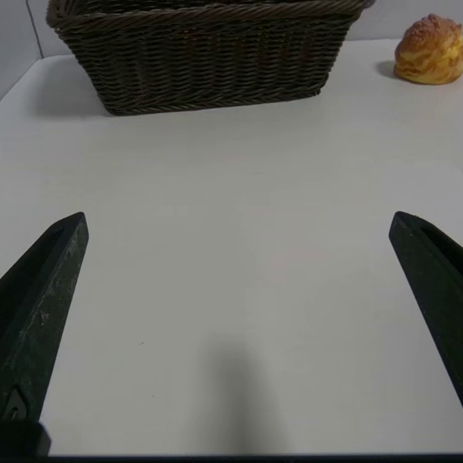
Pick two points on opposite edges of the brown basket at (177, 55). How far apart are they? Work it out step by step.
Actual span ≈ 24.1 cm
Edges: (76, 57), (335, 57)
Apparent span = 335 - 76 = 259 px
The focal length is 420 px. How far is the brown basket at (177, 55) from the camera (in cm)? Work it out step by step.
Depth = focal length * actual span / apparent span = 420 * 24.1 / 259 = 39.1 cm
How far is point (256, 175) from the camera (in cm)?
33.7
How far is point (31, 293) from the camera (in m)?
0.085
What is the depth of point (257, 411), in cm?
19.1
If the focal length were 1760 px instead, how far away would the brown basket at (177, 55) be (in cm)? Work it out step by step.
Depth = focal length * actual span / apparent span = 1760 * 24.1 / 259 = 163.8 cm
